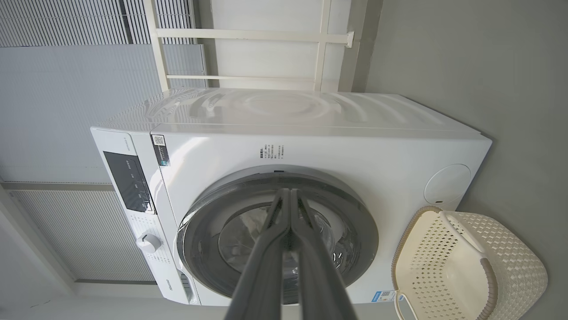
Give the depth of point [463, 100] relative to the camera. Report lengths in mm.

496 millimeters

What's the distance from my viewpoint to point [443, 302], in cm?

49.0 centimeters

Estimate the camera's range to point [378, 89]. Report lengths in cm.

89.6 centimeters

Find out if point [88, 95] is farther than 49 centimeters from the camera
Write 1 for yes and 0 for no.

1

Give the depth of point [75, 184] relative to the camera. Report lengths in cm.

119.9 centimeters

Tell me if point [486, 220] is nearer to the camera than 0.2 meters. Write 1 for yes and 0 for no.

0

